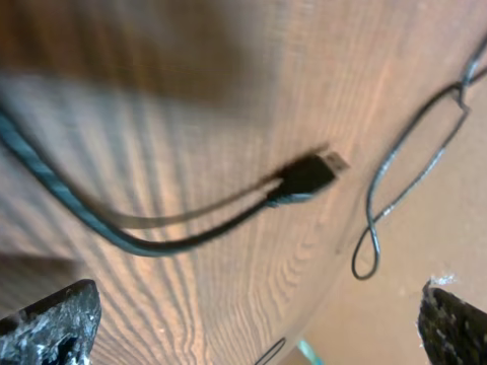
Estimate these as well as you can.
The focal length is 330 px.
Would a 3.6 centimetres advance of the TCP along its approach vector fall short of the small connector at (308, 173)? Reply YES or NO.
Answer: YES
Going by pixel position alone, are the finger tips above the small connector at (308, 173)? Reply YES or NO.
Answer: NO
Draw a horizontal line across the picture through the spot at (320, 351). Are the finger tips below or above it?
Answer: above
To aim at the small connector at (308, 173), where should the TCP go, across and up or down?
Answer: 2.2 centimetres right, 0.8 centimetres up
